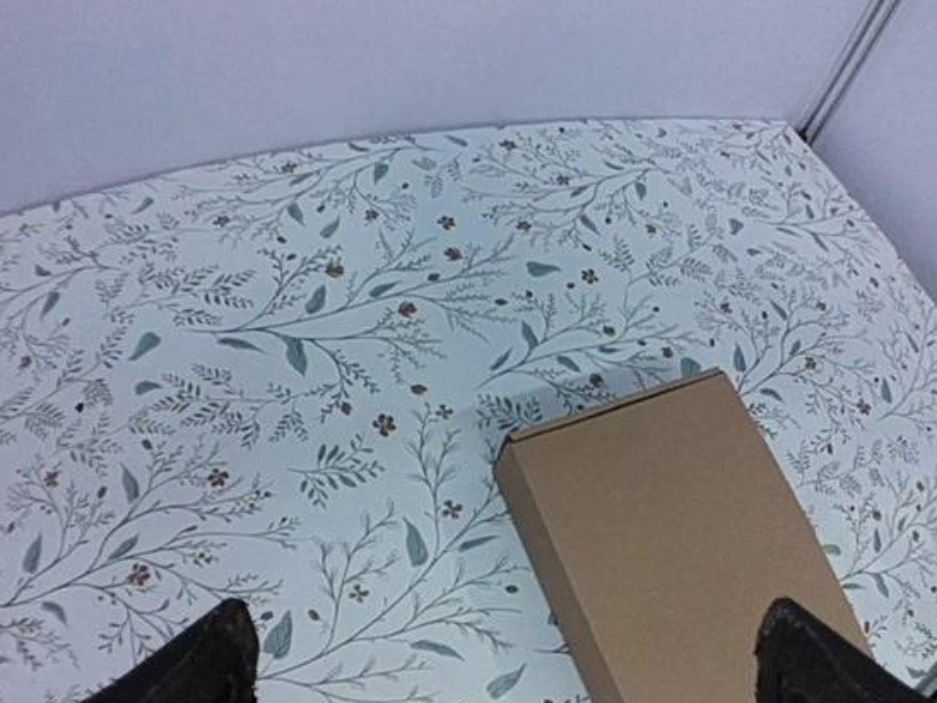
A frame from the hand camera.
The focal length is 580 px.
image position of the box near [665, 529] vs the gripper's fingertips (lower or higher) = higher
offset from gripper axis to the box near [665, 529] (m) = 0.10 to the right, 0.17 down
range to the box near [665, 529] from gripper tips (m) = 0.28
